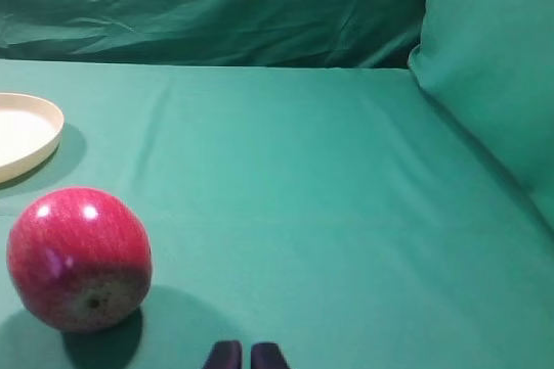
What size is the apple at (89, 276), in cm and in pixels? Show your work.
Actual size: about 8.2 cm
Endpoints: (48, 194), (113, 325)
Size in the image = sqrt((113 - 48)^2 + (325 - 194)^2) = 146 px
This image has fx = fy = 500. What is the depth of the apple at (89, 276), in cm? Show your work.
Depth = focal length * actual size / size in the image = 500 * 8.2 / 146 = 28.1 cm
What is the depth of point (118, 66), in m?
0.67
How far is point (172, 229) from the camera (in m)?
0.39
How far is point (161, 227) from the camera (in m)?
0.39
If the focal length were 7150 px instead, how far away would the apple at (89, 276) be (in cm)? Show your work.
Depth = focal length * actual size / size in the image = 7150 * 8.2 / 146 = 401.6 cm
